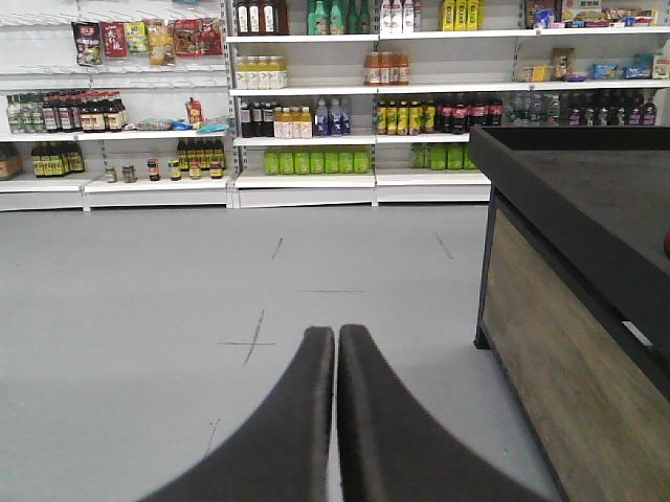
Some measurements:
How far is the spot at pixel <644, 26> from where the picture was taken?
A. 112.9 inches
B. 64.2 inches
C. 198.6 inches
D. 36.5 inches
A.
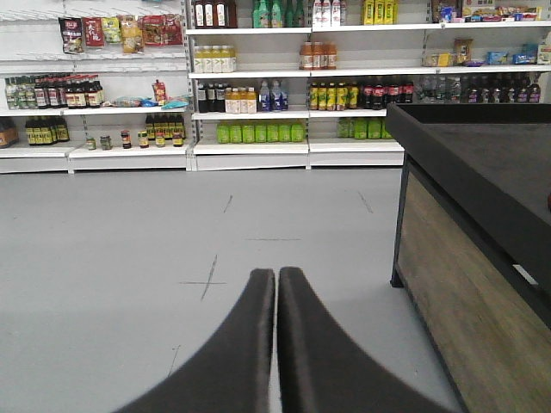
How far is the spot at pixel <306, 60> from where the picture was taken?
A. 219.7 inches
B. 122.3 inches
B.
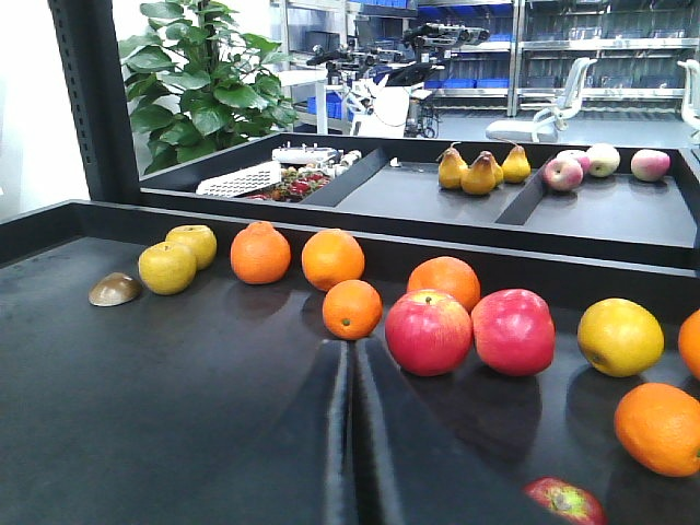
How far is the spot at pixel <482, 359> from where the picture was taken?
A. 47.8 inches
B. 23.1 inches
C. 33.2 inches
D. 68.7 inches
B.
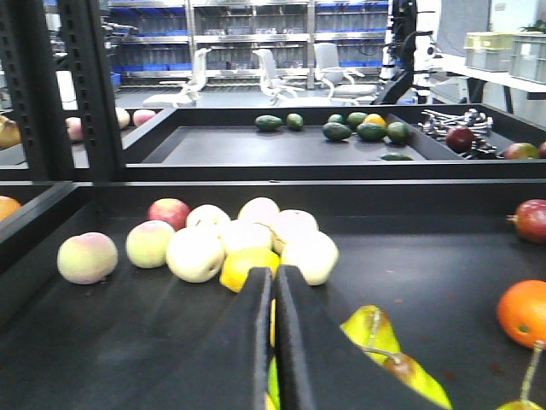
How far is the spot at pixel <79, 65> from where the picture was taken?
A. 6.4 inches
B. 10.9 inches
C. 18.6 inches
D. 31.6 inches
D.
